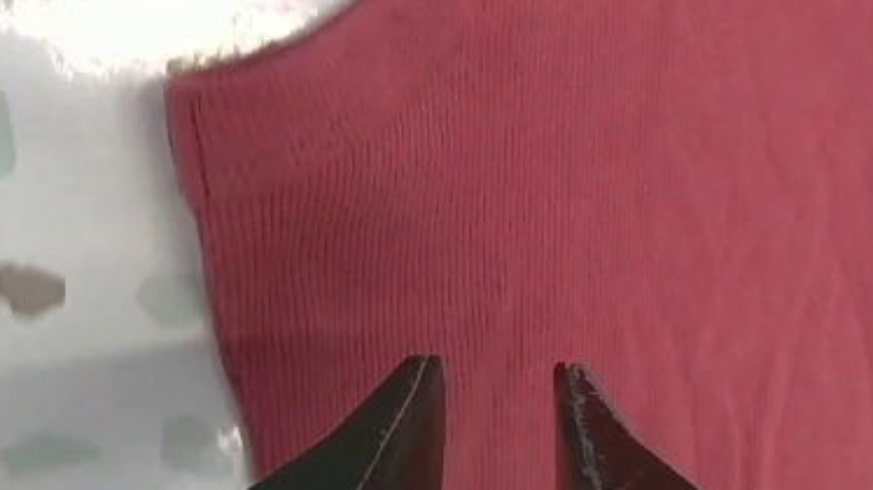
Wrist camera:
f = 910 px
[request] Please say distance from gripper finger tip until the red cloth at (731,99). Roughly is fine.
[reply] approximately 4 inches
